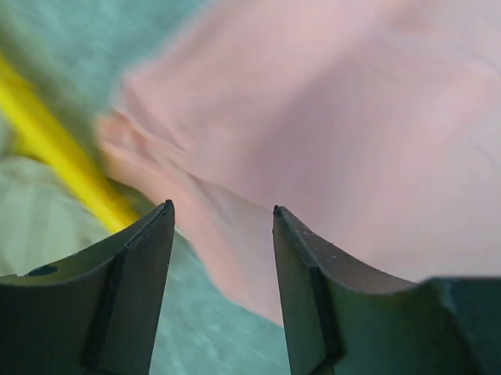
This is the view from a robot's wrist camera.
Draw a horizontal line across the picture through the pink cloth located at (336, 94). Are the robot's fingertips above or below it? below
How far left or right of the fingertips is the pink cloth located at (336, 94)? right: 8.4 cm
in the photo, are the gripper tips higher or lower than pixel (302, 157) lower
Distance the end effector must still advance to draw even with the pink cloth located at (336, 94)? 13.6 cm
